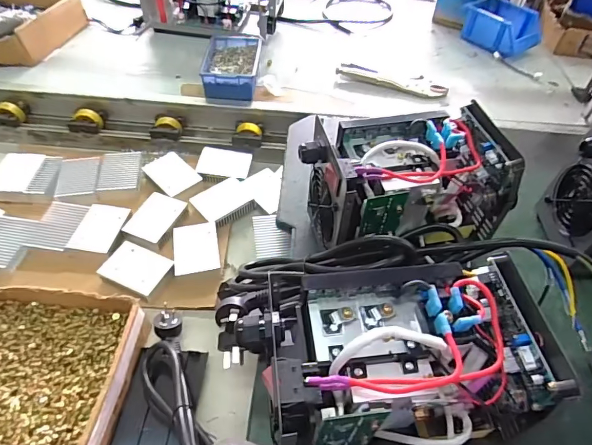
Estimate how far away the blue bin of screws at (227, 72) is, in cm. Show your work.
Edges: (230, 35), (230, 100)
Actual size: about 12.4 cm
Size in pixels = 100 - 35 = 65 px
Focal length: about 410 px
Distance = focal length * actual size / size in pixels = 410 * 12.4 / 65 = 78.2 cm
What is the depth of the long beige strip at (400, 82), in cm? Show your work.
Edges: (339, 65), (448, 93)
Actual size: about 22.2 cm
Size in pixels = sqrt((448 - 339)^2 + (93 - 65)^2) = 113 px
Distance = focal length * actual size / size in pixels = 410 * 22.2 / 113 = 80.5 cm
